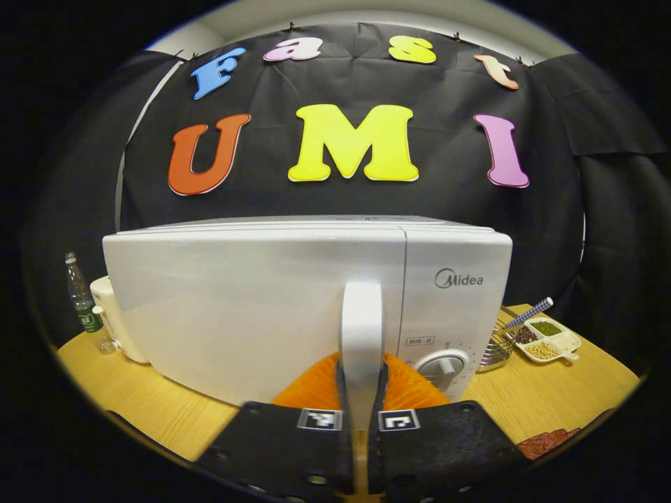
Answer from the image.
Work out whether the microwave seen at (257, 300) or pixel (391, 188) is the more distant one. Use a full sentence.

Between the microwave seen at (257, 300) and pixel (391, 188), the object deeper in the scene is pixel (391, 188).

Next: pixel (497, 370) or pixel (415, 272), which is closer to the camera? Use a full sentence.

From the camera's viewpoint, the closer of pixel (497, 370) and pixel (415, 272) is pixel (415, 272).

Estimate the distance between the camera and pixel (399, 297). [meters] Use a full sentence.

The camera's distance to pixel (399, 297) comes out to 0.120 m.

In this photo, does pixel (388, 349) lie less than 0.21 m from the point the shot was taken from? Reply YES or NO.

YES.

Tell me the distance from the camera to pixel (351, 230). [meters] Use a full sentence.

Looking through the camera, pixel (351, 230) is about 0.118 m away.

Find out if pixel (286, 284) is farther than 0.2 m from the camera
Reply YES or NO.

NO.

